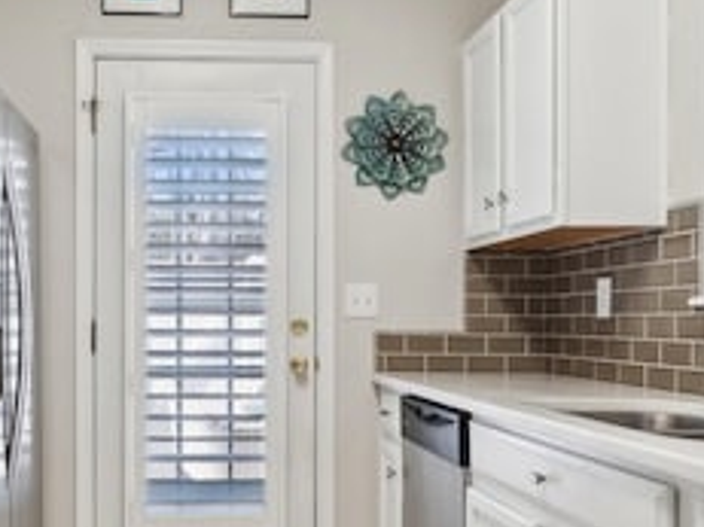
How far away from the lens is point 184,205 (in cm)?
318

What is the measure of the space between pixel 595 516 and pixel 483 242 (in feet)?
5.44

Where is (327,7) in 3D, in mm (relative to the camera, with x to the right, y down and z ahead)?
(-109, -902, 3365)

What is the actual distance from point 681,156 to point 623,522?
1.28 metres

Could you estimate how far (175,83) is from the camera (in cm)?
322

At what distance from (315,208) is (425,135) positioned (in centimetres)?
47

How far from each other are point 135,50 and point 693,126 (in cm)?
178

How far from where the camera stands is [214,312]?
10.4ft

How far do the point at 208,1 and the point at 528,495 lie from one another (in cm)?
211

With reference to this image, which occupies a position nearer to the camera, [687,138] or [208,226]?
[687,138]

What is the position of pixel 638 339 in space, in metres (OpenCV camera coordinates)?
(0.79, 0.23, 2.78)

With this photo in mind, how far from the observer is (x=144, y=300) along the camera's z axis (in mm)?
3140

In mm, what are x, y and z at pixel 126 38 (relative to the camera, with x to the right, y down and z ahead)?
(-802, -787, 3194)

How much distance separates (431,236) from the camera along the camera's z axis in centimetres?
340

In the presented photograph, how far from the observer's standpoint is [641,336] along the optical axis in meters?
2.76

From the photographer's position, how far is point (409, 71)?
134 inches

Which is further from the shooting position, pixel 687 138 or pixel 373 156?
pixel 373 156

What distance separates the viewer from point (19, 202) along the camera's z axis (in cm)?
268

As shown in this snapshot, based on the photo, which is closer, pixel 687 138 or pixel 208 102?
pixel 687 138

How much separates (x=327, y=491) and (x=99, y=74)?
168 cm

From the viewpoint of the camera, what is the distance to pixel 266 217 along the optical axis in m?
3.24
